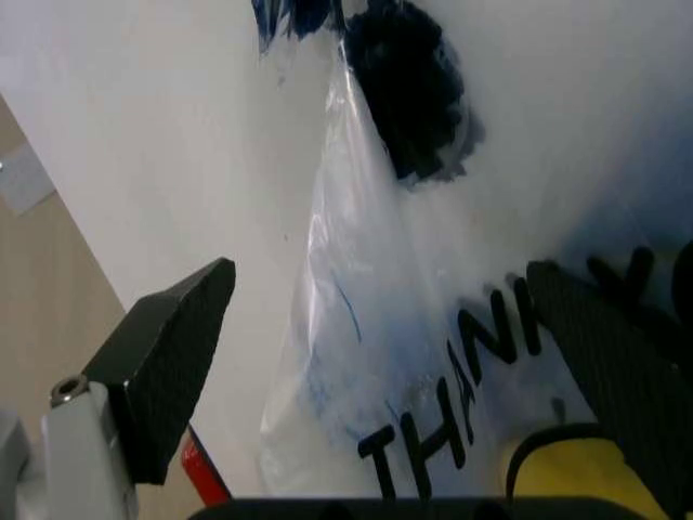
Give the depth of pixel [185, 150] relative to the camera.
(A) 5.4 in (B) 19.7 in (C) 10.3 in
(C)
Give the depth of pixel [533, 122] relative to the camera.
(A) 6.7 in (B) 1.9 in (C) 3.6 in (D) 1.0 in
(C)
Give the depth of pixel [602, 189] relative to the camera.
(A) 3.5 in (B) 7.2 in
(A)
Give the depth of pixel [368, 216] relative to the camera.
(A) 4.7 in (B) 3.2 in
(A)
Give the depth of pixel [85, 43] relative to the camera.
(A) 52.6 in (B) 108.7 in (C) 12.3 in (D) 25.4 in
(C)
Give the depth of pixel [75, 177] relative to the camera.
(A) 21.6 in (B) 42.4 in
(A)
